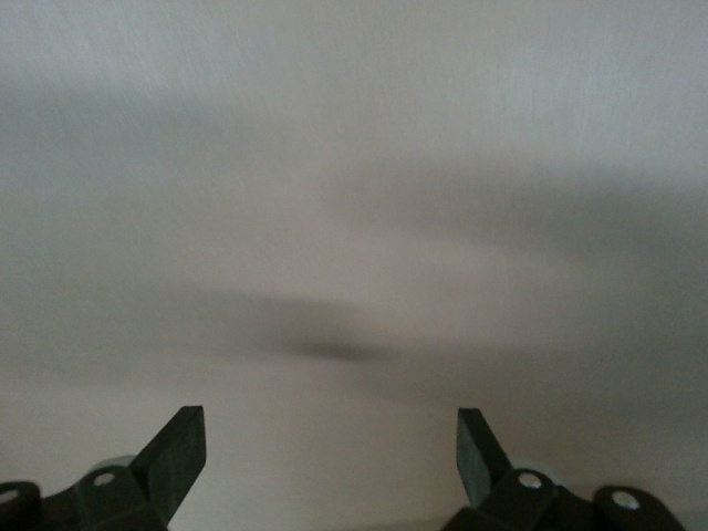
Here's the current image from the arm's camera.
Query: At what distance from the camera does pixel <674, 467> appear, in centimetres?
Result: 23.8 centimetres
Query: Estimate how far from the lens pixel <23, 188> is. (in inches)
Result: 7.4 inches
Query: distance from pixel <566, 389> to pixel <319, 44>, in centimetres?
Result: 20.3 centimetres
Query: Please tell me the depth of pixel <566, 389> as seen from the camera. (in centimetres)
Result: 22.1 centimetres
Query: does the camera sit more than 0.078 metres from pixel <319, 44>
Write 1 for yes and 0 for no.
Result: 1
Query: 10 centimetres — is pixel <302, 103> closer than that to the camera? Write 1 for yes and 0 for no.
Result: 0
